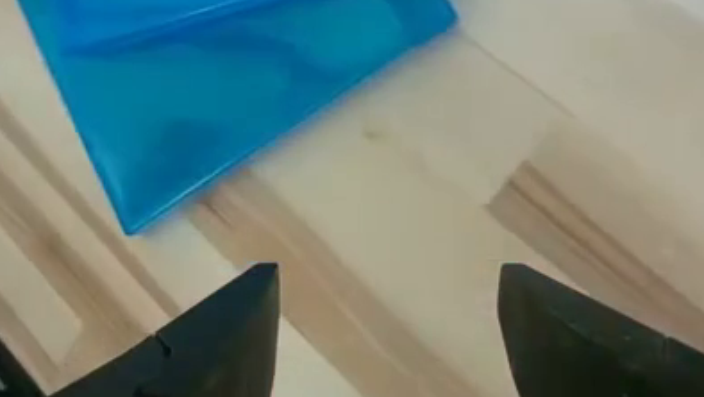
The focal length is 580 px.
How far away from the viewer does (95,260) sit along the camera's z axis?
0.283 metres

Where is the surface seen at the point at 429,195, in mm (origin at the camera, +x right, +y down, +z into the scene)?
(28, -1, 215)

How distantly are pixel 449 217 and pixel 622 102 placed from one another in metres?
0.069

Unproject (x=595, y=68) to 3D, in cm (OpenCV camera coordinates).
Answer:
(7.9, -4.2, 19.0)

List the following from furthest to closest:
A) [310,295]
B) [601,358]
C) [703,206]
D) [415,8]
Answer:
[310,295], [415,8], [703,206], [601,358]

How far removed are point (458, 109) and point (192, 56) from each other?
0.113 meters

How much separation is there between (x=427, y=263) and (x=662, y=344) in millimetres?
144

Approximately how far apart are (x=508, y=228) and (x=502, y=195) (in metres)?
0.011

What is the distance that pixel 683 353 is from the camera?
0.072 meters

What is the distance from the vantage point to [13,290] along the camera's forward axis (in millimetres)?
308

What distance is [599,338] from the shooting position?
0.246 feet

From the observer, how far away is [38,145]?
29.2 cm

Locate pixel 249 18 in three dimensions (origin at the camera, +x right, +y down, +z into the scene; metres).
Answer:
(-0.041, -0.071, 0.226)

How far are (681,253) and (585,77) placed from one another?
0.063 meters

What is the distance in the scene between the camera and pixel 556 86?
195mm

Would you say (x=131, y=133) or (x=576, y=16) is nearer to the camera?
(x=576, y=16)

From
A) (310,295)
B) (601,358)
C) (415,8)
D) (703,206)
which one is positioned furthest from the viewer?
(310,295)

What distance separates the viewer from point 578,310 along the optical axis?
8.5cm

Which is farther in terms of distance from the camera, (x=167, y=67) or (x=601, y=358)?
(x=167, y=67)

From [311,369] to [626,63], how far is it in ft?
0.537

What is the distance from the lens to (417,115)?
21.4 cm

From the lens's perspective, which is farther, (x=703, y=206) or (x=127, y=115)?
(x=127, y=115)

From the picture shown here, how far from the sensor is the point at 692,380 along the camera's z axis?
0.065 meters
